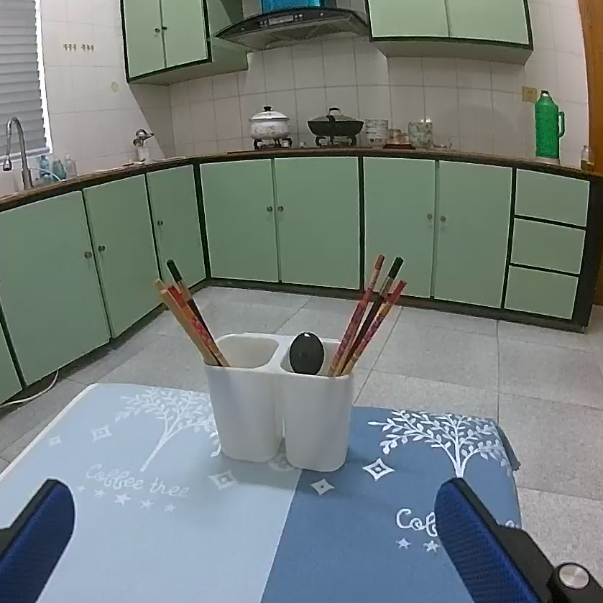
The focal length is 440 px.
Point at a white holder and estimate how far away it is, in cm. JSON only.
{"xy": [263, 402], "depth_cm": 43.2}
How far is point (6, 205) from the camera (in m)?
1.33
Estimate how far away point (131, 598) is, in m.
0.33
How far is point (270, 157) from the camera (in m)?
2.08
